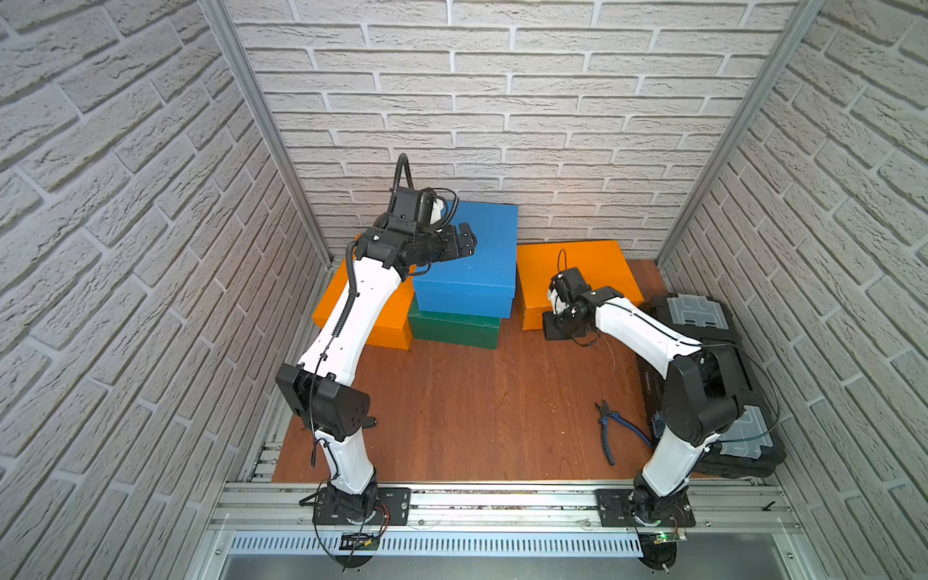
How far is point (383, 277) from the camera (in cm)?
50.9
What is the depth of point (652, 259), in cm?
125.2
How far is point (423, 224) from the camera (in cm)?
59.4
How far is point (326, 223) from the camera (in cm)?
116.1
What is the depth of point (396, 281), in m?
0.53
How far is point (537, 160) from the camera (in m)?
0.99
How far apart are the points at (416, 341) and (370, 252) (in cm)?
53.1
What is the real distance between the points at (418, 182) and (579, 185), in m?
0.49
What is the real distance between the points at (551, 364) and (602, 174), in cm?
57.4
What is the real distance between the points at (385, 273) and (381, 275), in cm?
0.7
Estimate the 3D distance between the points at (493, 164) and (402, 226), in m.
0.52
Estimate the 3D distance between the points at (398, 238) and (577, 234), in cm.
82.2
